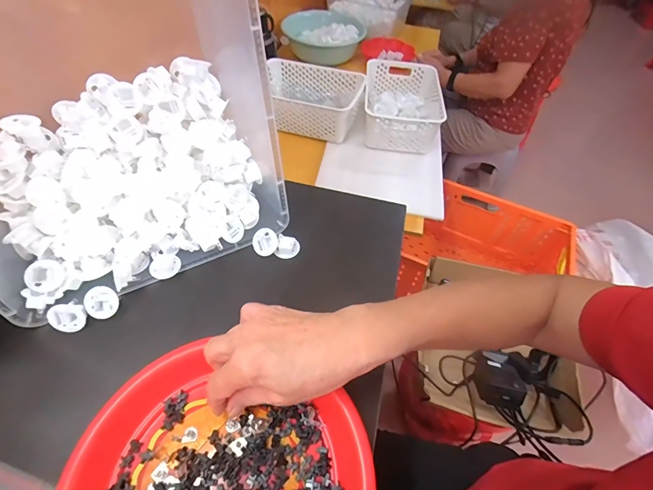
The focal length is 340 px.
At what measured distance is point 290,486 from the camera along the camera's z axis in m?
0.278

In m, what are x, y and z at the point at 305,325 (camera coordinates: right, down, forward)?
(-0.016, 0.062, 0.265)

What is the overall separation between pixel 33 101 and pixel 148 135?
0.375ft

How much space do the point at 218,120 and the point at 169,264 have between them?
17.9cm

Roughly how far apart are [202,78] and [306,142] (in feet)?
1.996

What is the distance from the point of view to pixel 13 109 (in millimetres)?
360

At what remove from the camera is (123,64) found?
15.64 inches

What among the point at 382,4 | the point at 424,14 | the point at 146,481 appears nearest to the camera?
the point at 146,481

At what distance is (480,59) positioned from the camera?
1.198 meters

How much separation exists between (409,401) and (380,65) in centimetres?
95.5

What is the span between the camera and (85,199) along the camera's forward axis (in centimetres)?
37.3

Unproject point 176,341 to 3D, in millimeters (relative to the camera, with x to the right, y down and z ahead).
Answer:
(-211, 136, 484)

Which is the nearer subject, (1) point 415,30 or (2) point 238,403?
(2) point 238,403

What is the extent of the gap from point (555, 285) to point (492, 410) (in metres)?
0.452

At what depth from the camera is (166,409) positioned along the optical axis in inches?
12.15

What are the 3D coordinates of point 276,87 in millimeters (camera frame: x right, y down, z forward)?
(-154, -482, 1051)

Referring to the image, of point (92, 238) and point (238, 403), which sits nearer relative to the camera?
point (238, 403)

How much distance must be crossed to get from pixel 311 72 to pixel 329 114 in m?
0.219

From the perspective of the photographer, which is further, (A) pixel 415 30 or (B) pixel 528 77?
(A) pixel 415 30

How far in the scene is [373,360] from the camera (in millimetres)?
251

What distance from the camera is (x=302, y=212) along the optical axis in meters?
0.501

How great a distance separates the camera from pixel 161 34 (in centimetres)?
38.8

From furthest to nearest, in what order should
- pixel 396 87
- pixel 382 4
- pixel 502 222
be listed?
1. pixel 382 4
2. pixel 502 222
3. pixel 396 87
